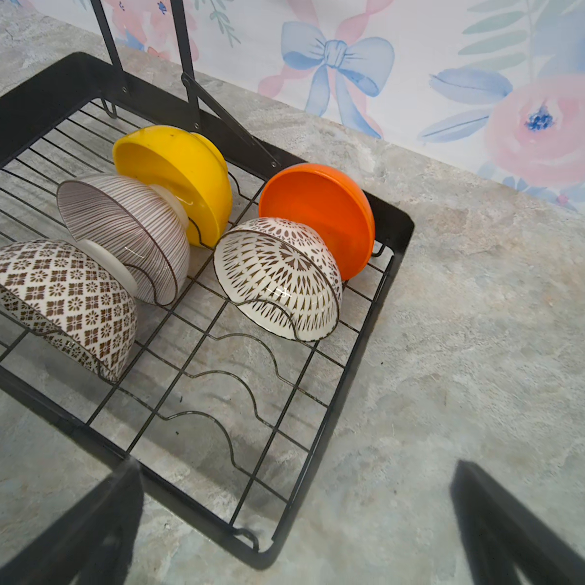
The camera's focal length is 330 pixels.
Operator: If you stood opposite the camera facing the lens, which side is the yellow bowl at (168, 157) on, right or left?
(A) left
(B) right
Robot: B
Operator: Which side should I shove the yellow bowl at (168, 157) from, left or right, so it slides out of the frame across the more distant side edge?
(A) right
(B) left
Robot: B
